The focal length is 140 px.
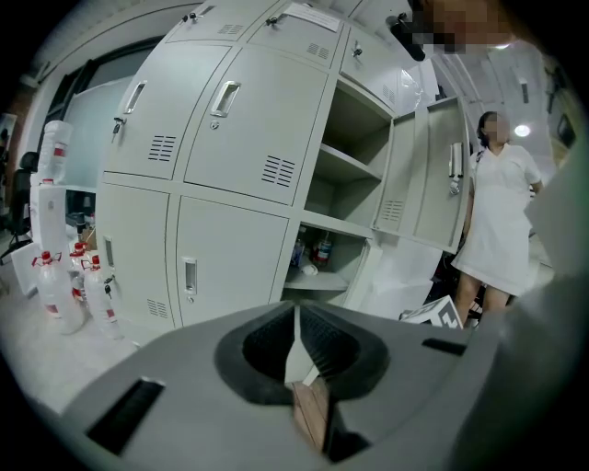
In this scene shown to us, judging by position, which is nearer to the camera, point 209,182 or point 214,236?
point 209,182

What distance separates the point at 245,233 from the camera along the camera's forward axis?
31.8cm

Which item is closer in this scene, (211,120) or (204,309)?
(211,120)

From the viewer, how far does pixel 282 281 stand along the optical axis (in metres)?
0.38

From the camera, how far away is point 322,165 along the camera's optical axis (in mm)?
512

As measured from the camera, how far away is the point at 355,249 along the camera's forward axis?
540mm

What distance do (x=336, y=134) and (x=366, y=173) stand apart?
358 mm

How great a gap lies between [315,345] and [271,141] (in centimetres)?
36.7

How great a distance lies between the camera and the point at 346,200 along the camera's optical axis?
0.66m

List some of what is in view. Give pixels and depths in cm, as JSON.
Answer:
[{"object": "open locker", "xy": [344, 157], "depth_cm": 39.8}]

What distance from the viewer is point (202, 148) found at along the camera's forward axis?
0.809ft

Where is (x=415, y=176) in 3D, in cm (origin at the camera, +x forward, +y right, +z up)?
(29.5, 33.1, 16.3)

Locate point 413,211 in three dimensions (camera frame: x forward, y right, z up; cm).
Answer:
(29.5, 30.8, 6.2)

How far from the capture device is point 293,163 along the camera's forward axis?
0.31 meters

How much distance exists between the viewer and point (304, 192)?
33.5 centimetres

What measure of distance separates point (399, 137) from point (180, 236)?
0.71 m

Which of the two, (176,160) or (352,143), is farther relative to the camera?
(352,143)

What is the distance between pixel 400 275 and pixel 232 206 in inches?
24.05
